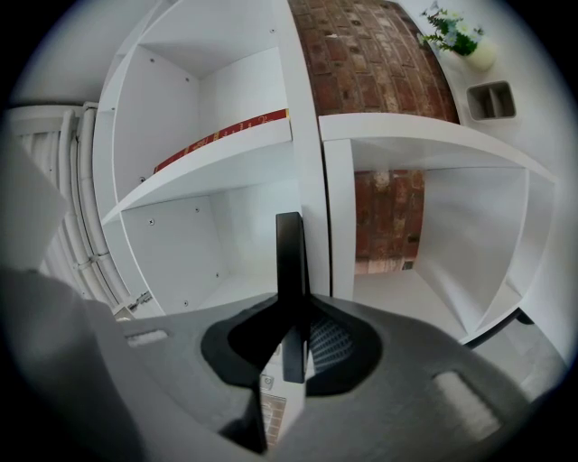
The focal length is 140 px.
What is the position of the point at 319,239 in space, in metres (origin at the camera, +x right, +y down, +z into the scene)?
(0.018, 0.007, 0.085)

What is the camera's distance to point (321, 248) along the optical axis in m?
0.09

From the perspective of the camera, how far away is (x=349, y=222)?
0.260 ft

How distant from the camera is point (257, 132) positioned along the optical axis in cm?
7.1

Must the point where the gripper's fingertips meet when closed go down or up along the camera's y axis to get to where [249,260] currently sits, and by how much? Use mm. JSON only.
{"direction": "down", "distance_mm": 47}

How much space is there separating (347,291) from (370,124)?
110mm

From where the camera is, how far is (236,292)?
33.4cm

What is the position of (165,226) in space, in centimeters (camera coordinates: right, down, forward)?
(-26.8, -0.4, 23.2)

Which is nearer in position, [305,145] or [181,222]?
[305,145]

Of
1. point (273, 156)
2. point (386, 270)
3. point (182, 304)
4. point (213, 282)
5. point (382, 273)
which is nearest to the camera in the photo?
point (273, 156)

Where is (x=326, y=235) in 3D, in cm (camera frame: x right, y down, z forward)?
(2.2, 0.5, 8.3)

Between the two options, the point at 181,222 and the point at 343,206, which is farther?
the point at 181,222

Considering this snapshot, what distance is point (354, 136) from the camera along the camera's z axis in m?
0.06

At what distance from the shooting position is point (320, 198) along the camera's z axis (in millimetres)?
78

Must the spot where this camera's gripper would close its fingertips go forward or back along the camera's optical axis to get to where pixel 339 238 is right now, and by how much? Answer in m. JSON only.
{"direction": "back", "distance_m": 0.023}

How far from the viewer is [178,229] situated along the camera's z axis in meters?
0.26

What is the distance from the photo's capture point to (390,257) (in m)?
0.38

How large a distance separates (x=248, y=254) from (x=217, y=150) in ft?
1.16

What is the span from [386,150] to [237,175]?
15.6 cm

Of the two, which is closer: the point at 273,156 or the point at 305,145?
the point at 305,145

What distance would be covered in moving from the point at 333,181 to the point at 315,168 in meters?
0.01

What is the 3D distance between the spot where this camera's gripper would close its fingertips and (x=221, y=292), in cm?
32.5

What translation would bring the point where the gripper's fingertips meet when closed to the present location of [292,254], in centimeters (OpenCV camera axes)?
(0.8, -3.4, -0.8)

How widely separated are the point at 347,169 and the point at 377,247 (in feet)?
1.30

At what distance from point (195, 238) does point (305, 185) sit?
35.0 cm

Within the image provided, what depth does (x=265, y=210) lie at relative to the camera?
348 millimetres

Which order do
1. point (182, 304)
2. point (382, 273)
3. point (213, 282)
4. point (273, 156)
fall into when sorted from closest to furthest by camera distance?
point (273, 156) → point (182, 304) → point (382, 273) → point (213, 282)
